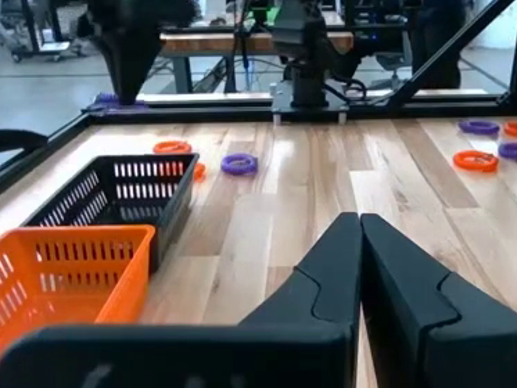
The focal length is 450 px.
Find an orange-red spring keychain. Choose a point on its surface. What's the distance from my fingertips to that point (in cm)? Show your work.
Where the fingertips would meet: at (367, 238), depth ≈ 11.0 cm
Orange-red spring keychain: at (477, 161), depth ≈ 57.9 cm
Ahead = object depth - fingertip depth = 57.9 - 11.0 = 46.9 cm
Right of the fingertips ≈ 18.6 cm
Down from the fingertips ≈ -1.7 cm
Straight-line distance = √(ahead² + right² + down²) = √(46.9² + 18.6² + (-1.7)²) = 50.5 cm
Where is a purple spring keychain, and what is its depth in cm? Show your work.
Pixel: (240, 162)
Edges: (222, 164), (257, 164)
Span in the image = 257 - 222 = 35 px
Real span ≈ 4.5 cm
Distance from the camera = focal length · real span / span in the image = 450 · 4.5 / 35 = 57.9 cm
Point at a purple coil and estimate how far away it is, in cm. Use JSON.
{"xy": [485, 128], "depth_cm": 69.6}
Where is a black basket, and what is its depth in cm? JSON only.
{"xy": [132, 189], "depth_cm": 49.0}
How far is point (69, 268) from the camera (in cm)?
34.6
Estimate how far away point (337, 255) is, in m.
0.080
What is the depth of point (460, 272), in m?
0.379
